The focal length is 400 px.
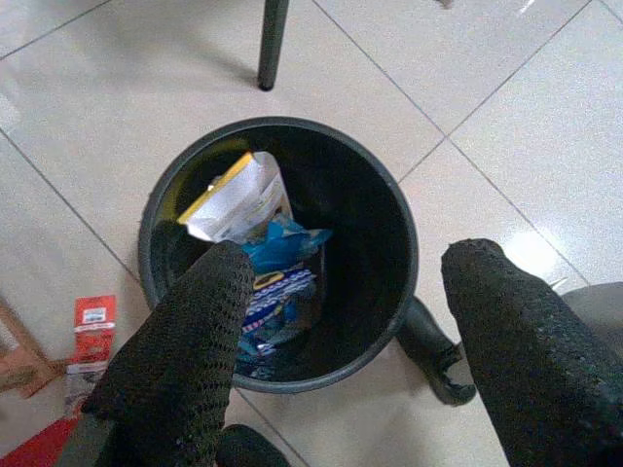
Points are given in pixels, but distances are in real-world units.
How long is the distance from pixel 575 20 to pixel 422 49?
380 millimetres

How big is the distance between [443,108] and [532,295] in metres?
0.725

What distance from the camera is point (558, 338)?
62 mm

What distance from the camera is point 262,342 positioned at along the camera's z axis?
466 mm

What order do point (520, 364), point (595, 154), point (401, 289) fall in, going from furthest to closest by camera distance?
point (595, 154)
point (401, 289)
point (520, 364)

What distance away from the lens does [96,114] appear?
2.006 ft

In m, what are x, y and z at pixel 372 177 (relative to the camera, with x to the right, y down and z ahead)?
(0.060, -0.059, 0.406)

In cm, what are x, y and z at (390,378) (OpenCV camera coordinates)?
(11.7, 22.2, 59.7)

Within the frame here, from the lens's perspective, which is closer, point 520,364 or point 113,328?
point 520,364

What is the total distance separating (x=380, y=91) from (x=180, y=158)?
468 mm

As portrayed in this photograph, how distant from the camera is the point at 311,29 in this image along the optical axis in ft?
2.324

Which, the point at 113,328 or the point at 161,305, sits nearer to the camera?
the point at 161,305

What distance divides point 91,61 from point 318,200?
0.455 meters

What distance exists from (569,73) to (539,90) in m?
0.093

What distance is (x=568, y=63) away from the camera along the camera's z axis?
80.2 cm

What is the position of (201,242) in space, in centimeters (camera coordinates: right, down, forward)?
(-12.6, 1.0, 43.7)

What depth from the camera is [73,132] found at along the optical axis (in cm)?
60.1

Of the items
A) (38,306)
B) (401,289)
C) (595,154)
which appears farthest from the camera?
(595,154)

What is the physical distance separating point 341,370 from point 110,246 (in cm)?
41.1

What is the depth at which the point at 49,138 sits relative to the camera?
593mm

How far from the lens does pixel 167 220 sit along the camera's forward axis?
1.217ft

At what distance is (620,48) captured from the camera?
0.838 meters

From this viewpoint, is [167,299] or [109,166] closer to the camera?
[167,299]
